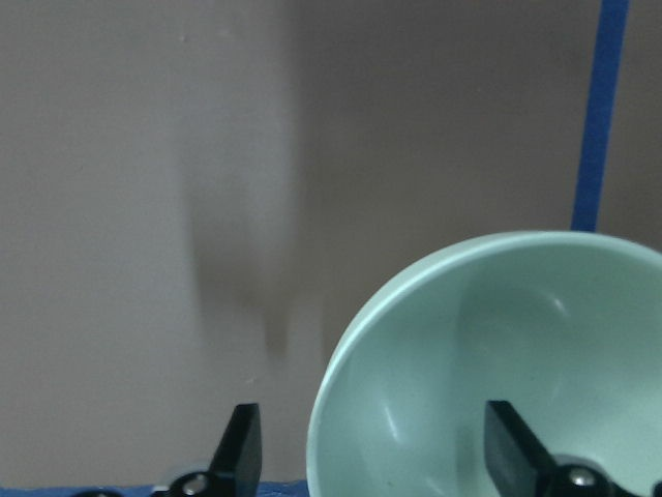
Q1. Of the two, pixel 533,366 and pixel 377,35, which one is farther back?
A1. Pixel 533,366

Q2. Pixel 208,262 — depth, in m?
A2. 0.181 m

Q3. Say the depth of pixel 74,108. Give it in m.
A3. 0.164 m

